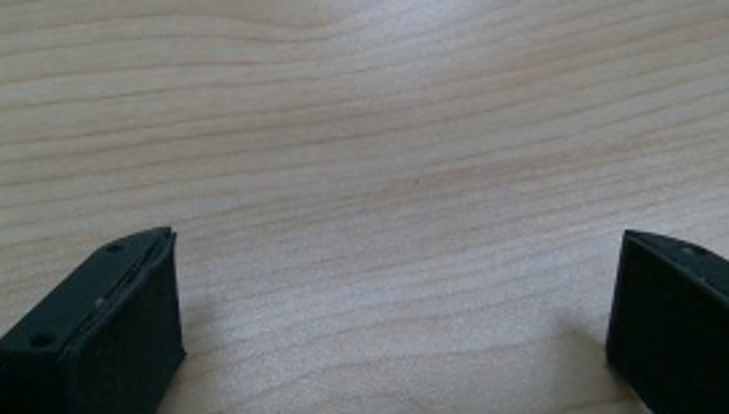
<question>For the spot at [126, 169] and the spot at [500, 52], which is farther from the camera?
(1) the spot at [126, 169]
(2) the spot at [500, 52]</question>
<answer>(2)</answer>
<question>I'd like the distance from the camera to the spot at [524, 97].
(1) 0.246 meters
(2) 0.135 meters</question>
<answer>(2)</answer>
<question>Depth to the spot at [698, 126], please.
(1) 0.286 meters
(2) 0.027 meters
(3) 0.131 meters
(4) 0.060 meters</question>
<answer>(3)</answer>
